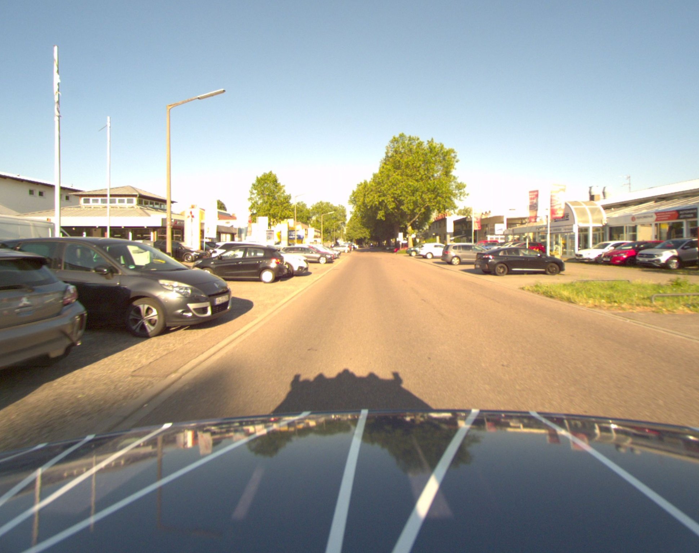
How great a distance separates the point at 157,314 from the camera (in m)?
5.48

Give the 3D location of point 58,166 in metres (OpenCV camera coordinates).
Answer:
(-12.93, -4.93, 14.90)

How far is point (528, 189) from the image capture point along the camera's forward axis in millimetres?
29031

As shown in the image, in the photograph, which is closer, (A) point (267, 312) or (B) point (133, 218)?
(A) point (267, 312)

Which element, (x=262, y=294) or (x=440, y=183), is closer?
(x=262, y=294)

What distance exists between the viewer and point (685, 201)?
20561mm

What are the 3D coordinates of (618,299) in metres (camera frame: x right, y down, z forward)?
(6.74, 0.58, 7.96)

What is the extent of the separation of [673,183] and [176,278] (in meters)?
41.8

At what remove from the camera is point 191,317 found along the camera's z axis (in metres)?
5.61

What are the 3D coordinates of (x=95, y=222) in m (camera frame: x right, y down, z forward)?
(-20.92, -4.51, 27.93)

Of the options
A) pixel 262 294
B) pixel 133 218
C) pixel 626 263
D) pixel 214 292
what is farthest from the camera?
pixel 133 218

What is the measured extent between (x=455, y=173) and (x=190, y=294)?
47.6 meters

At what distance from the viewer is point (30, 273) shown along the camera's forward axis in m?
3.93

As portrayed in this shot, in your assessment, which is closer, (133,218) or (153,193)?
(133,218)

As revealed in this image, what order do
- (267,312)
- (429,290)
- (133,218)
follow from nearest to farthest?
(267,312) → (429,290) → (133,218)

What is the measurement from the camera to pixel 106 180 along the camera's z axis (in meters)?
17.6

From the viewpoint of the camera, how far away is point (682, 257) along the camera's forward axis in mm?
16026

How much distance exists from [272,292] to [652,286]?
1201 centimetres

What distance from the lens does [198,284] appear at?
20.9ft

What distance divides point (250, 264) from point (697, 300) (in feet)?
44.7

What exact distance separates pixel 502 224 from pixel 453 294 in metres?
40.0

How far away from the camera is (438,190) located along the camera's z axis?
147 ft

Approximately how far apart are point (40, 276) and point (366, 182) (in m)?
46.6
